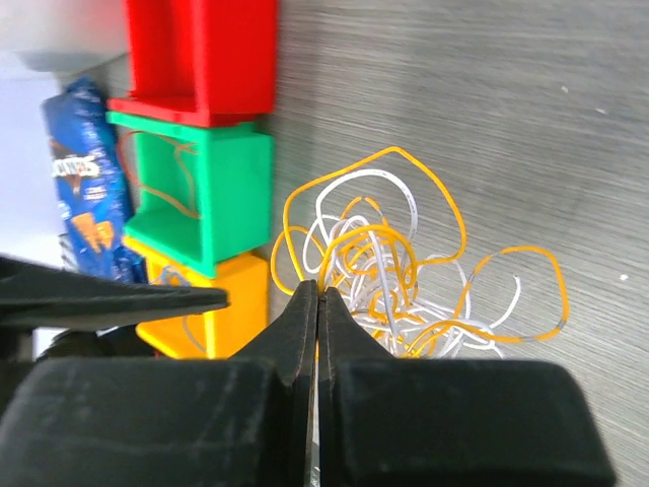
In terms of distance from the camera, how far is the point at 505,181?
24.2 cm

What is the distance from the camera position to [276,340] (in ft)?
0.29

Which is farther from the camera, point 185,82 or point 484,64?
point 185,82

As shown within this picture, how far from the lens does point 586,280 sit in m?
0.23

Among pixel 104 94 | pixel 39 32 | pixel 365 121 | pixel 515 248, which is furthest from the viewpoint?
pixel 104 94

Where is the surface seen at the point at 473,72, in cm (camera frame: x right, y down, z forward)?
(8.9, -10.3, 23.7)

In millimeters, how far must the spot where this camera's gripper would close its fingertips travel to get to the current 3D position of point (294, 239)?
220

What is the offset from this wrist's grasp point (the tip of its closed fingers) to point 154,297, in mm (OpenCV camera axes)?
(-63, 3, 3)

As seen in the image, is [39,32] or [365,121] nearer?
[365,121]

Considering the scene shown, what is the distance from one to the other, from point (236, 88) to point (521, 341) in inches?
10.62

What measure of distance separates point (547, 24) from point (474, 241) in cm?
12.9

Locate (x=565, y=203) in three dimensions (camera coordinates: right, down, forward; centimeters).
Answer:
(13.7, -2.3, 22.6)

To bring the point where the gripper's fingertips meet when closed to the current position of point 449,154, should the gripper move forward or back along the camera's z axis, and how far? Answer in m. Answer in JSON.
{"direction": "forward", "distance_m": 0.110}

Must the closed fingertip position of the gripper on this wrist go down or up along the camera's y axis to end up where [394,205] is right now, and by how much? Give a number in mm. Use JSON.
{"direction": "up", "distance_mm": 46}

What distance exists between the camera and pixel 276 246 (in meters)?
0.38

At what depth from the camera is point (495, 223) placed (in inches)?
9.95

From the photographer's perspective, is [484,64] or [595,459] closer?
[595,459]

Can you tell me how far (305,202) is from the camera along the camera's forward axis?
347mm

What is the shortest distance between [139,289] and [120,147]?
1.438ft

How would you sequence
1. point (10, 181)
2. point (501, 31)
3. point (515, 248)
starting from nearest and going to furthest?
point (501, 31) → point (515, 248) → point (10, 181)

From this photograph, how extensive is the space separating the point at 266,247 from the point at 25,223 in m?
0.56

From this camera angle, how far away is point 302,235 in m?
0.36

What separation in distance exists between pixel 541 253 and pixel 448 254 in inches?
2.31

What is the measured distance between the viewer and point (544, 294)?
24.6 centimetres

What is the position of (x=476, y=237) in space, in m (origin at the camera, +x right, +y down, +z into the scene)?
(0.100, -0.003, 0.263)

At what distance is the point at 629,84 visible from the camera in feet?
0.64

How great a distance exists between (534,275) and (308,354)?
212mm
